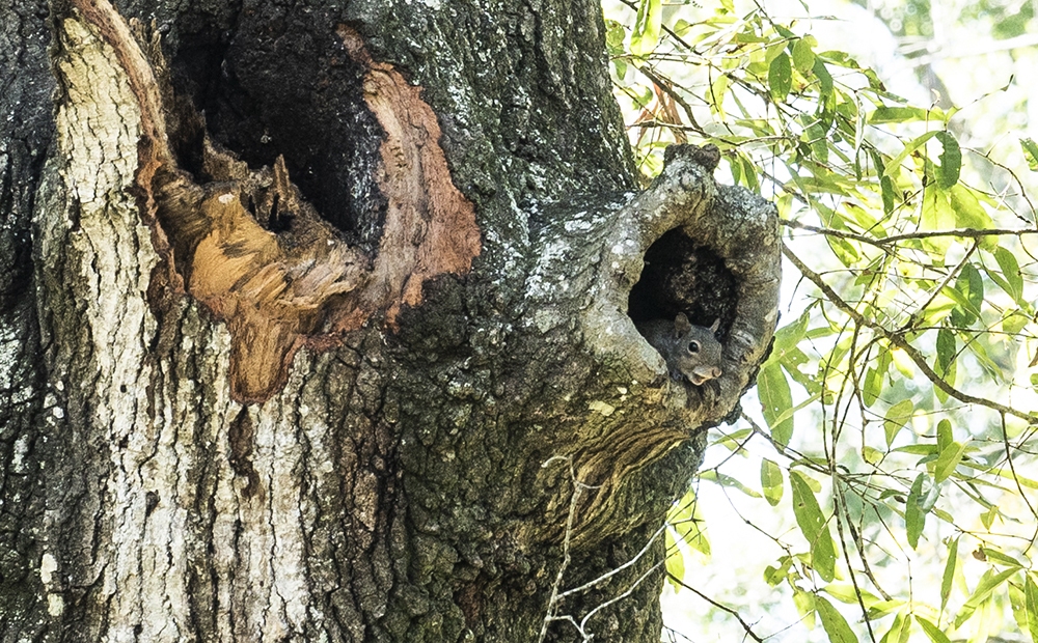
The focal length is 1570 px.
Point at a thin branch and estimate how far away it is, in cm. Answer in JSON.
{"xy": [616, 569], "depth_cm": 121.6}
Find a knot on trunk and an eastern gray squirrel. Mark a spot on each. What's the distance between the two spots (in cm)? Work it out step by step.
Knot on trunk: pixel (643, 285), depth ~ 122.7 cm
Eastern gray squirrel: pixel (685, 347), depth ~ 115.2 cm
Gap across the image ~ 5.4 cm
Depth gap = 122.7 - 115.2 = 7.5 cm
Distance = sqrt(gap across the image**2 + depth gap**2) = sqrt(5.4**2 + 7.5**2) = 9.2 cm
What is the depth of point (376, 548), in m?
1.118
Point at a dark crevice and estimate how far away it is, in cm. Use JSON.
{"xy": [288, 109], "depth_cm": 123.6}
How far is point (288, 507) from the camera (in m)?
1.103
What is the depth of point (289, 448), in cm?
110.9
